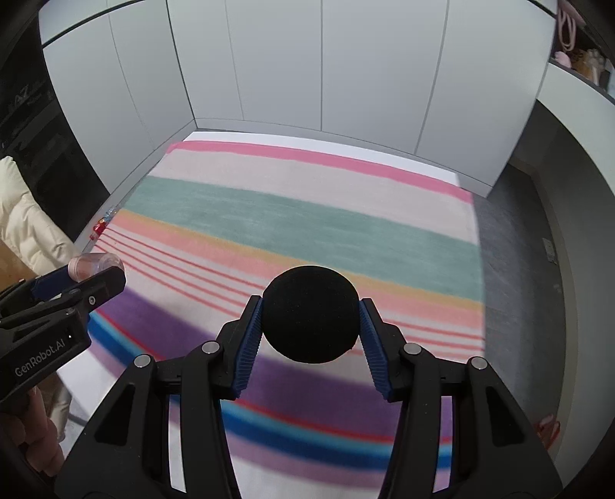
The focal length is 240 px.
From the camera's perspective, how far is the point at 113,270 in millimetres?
117

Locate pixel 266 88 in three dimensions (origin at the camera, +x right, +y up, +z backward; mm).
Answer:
(-209, 762, -986)

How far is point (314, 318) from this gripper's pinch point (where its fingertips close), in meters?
0.02

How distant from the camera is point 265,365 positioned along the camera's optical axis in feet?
0.64

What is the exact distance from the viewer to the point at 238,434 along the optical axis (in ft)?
0.51

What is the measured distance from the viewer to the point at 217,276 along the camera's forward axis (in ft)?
0.82

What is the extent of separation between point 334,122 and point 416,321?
1.04 meters

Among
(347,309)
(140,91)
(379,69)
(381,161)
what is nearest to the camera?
(347,309)

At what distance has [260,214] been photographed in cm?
29.7

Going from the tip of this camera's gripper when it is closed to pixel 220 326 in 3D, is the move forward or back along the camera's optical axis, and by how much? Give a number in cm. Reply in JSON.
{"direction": "forward", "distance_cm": 8.8}

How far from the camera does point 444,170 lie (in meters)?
0.35

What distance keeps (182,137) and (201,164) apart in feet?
4.09

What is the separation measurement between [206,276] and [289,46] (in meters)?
1.02

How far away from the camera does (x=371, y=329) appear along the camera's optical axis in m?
0.09

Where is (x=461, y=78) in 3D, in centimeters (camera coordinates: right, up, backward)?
(58.2, 62.3, -59.0)

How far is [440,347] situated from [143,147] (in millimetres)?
1505

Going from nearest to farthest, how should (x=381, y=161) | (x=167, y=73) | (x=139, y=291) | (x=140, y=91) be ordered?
1. (x=139, y=291)
2. (x=381, y=161)
3. (x=140, y=91)
4. (x=167, y=73)

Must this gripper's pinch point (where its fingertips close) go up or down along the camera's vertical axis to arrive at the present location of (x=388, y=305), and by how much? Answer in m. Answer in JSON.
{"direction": "down", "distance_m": 0.029}

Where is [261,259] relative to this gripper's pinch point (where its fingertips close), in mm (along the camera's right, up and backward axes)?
(-54, 17, -131)

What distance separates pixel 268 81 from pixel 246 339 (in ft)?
3.95

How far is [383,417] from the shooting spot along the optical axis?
16.4 cm

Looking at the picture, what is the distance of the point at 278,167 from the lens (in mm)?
351

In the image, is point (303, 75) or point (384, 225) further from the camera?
point (303, 75)

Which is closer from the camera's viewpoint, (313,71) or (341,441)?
(341,441)

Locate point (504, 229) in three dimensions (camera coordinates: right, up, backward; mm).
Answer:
(940, 59, -843)

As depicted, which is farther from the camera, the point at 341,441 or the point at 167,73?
the point at 167,73

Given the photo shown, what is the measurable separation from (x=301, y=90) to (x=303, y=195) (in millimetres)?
899
